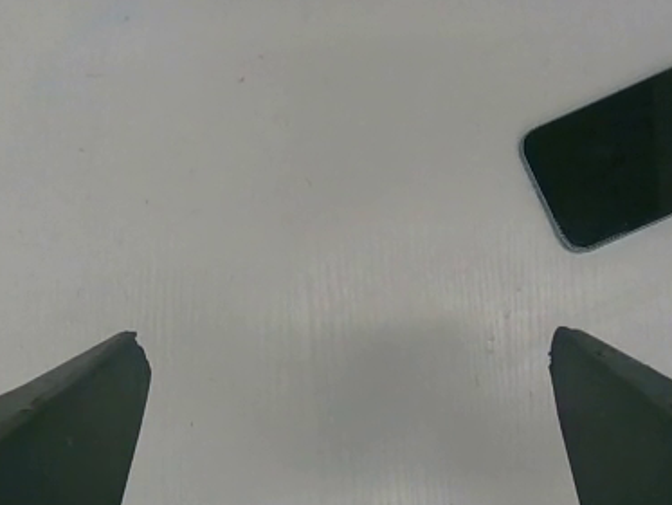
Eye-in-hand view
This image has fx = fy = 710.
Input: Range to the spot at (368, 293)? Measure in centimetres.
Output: 37.5 cm.
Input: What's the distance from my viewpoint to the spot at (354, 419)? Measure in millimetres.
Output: I'd estimate 373 mm.
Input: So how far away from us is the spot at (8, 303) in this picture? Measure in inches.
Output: I'd say 15.5 in.
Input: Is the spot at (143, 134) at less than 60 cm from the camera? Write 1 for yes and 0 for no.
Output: 1
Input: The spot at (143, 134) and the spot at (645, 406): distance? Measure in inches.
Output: Straight line: 13.8 in.
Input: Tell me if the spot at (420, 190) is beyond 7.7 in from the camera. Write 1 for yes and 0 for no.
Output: 1
